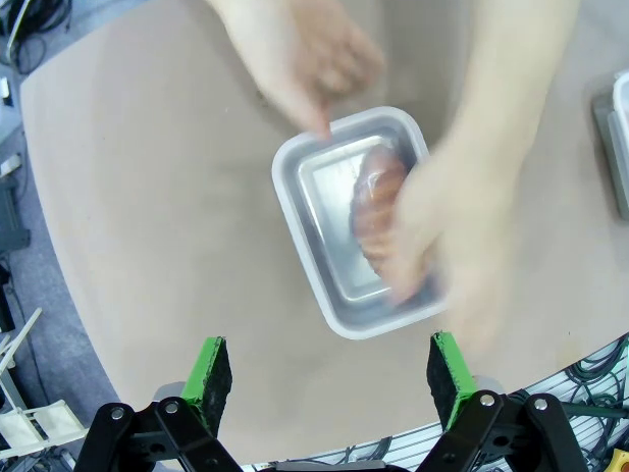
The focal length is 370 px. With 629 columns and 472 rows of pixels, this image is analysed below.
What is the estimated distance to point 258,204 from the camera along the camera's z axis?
0.374 m

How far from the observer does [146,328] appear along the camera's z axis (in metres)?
0.406

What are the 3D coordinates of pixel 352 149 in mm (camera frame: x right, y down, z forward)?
(25, -57, 239)

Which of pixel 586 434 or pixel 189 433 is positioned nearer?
pixel 189 433

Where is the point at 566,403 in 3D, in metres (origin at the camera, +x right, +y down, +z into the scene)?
(0.470, 0.310, 0.527)

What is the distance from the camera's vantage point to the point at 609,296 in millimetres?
369

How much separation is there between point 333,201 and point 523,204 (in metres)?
0.239

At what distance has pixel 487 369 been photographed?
0.392 m

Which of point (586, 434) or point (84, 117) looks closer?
point (84, 117)

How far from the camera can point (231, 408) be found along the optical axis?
1.370 ft

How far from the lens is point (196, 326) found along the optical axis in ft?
1.316

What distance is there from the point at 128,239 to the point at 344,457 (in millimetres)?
497

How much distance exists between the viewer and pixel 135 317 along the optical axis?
40.4 centimetres

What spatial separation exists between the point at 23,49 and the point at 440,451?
2.003m

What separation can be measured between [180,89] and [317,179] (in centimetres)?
21.9

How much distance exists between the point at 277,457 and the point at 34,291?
4.823 feet

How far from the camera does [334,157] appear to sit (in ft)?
0.792

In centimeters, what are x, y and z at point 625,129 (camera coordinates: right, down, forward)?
(32.7, -11.4, 27.9)

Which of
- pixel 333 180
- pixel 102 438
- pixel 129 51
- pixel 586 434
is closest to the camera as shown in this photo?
pixel 102 438

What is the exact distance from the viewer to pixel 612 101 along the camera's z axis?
0.951 ft

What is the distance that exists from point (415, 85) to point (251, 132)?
17.3 cm

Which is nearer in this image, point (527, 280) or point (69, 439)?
point (527, 280)

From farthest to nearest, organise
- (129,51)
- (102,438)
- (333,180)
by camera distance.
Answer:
(129,51), (333,180), (102,438)
